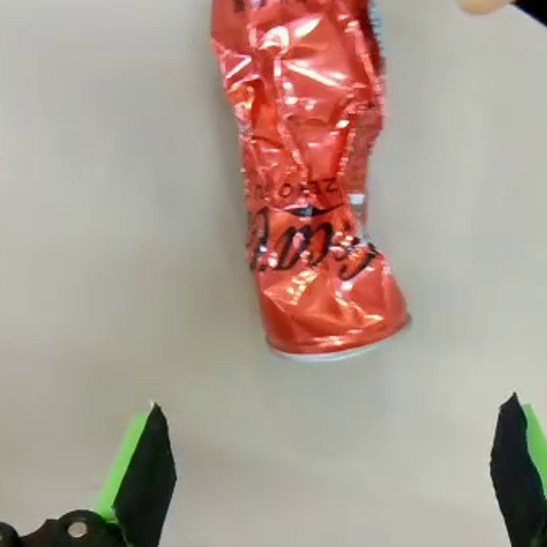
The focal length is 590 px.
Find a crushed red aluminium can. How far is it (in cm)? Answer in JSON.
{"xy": [309, 163], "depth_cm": 18.2}
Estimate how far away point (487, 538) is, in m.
0.271
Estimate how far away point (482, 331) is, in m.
0.250
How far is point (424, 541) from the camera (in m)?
0.262
